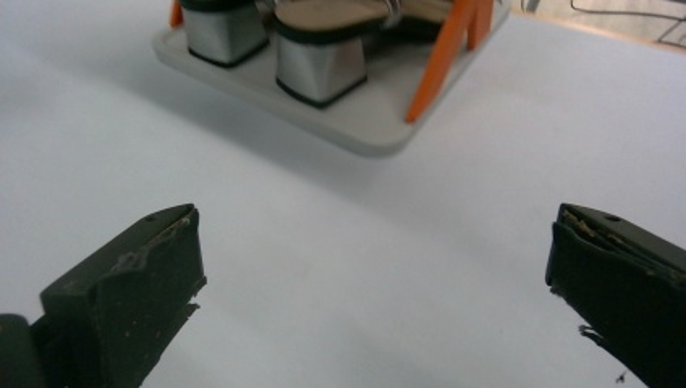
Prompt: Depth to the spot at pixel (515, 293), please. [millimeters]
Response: 169 millimetres

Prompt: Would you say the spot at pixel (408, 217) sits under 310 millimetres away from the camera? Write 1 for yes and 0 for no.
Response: 1

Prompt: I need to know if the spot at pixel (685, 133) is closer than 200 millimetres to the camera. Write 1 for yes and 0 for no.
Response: 0

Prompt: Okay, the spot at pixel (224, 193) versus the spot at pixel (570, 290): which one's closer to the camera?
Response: the spot at pixel (570, 290)

